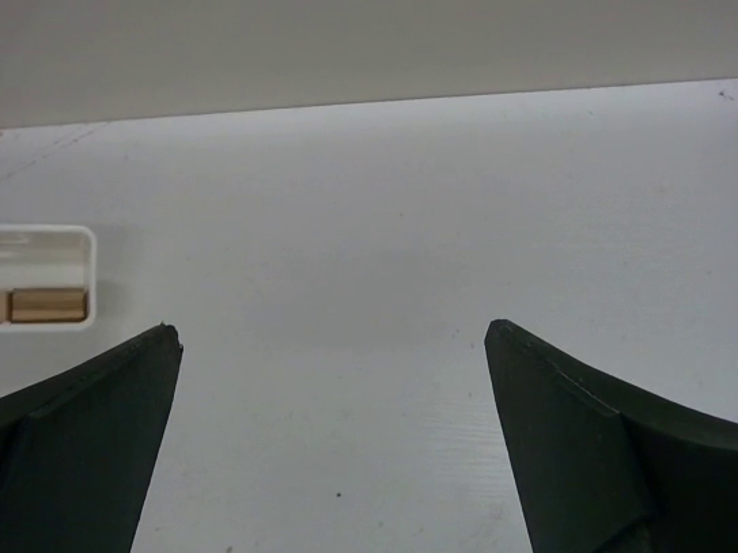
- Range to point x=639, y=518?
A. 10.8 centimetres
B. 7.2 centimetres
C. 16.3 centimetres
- B
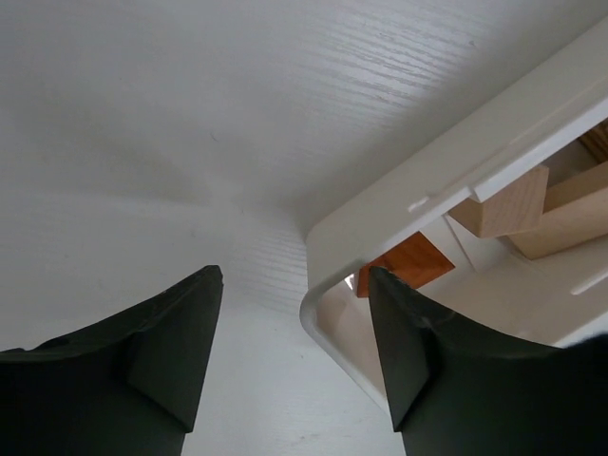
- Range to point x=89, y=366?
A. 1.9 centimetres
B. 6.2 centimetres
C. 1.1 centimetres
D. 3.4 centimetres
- B
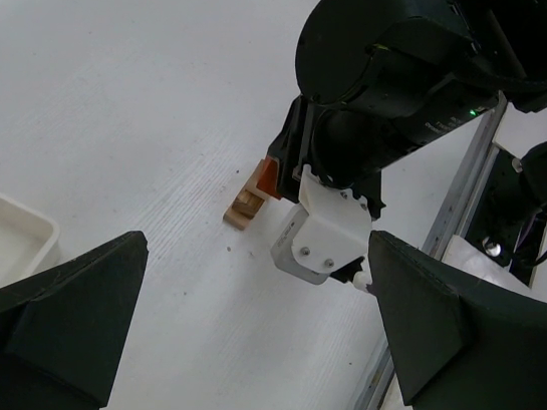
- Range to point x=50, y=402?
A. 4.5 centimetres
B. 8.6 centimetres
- B
